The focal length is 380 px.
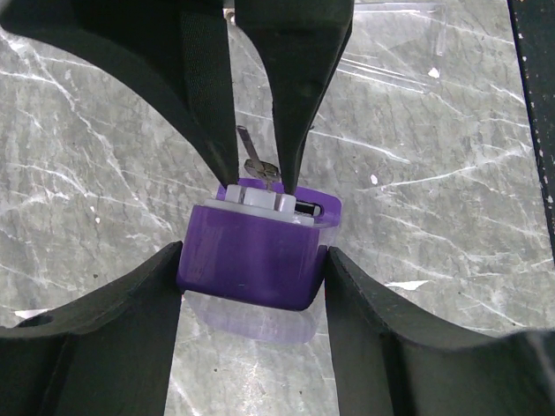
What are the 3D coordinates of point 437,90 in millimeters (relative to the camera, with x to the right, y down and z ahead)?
(135, -99, 321)

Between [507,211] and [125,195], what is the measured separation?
31.0 cm

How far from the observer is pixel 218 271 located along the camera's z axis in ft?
0.346

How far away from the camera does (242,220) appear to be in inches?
4.24

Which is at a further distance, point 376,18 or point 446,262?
point 376,18

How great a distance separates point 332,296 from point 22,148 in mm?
313

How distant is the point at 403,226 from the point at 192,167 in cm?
17.7

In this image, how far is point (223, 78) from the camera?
0.137 m

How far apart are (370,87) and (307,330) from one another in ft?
0.676

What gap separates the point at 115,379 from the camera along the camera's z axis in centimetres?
7.8

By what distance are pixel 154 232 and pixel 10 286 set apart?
125mm

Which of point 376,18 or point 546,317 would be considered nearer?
point 546,317

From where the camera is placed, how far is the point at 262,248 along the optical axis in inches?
4.18

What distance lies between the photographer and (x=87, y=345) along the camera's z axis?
67mm

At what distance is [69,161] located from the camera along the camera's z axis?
12.44 inches

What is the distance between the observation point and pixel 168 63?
0.105m

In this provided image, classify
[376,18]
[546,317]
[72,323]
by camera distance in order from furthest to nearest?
[376,18]
[546,317]
[72,323]

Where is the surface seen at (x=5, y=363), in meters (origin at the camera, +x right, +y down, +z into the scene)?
(-0.034, 0.019, 0.047)

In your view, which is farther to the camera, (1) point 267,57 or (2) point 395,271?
(2) point 395,271

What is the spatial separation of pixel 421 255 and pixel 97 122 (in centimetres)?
28.9

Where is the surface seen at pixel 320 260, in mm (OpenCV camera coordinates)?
(13, 16, 117)

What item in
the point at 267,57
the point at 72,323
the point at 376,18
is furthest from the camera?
the point at 376,18

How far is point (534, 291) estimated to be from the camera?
0.973ft
